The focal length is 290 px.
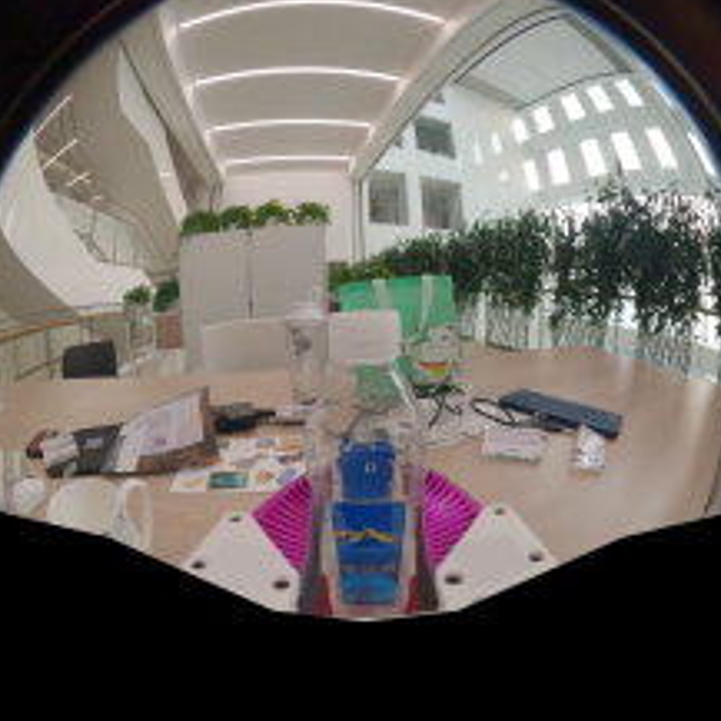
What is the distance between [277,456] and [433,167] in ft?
24.384

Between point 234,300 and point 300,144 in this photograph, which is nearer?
point 234,300

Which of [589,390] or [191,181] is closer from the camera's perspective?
[589,390]

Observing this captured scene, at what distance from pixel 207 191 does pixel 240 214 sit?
17.468 feet

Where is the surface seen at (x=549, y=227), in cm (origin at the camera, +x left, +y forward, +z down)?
(-180.6, 211.2, -127.2)

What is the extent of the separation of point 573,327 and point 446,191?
5.169m

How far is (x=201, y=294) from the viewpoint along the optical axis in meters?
2.512

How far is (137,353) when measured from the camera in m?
2.687

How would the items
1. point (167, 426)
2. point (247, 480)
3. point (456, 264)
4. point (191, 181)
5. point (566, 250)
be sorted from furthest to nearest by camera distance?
point (191, 181) → point (456, 264) → point (566, 250) → point (167, 426) → point (247, 480)

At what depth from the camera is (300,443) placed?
44.0 centimetres

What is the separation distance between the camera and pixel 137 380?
79.3cm

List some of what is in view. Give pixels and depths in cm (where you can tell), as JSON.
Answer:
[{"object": "dark notebook", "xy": [553, 413], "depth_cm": 44.1}, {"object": "clear plastic water bottle", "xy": [367, 486]}, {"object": "wooden table", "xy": [609, 486]}]

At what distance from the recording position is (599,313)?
5.903 feet

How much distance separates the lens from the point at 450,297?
1.971ft

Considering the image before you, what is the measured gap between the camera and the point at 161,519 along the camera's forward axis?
0.739 feet

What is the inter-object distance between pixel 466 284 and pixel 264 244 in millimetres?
2365

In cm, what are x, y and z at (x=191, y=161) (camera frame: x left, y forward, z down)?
(388.9, 446.4, -449.2)

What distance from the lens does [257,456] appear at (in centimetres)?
39.5
